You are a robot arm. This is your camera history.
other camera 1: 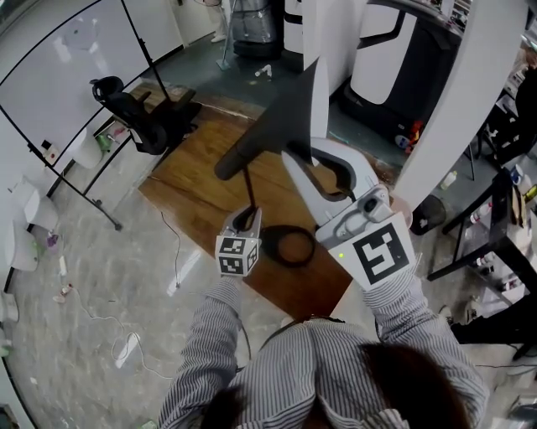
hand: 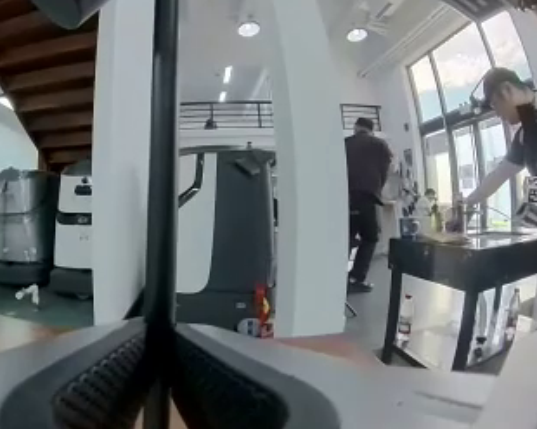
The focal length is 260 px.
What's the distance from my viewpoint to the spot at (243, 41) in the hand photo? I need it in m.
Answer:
5.38
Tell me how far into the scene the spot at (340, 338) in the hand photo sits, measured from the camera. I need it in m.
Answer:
0.58
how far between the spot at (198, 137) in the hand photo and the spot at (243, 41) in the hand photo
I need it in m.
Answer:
2.51
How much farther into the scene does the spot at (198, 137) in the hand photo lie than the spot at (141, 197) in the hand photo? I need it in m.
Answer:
4.35
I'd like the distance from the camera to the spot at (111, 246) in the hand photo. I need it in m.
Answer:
1.03
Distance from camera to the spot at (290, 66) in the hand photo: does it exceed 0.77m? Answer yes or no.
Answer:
yes
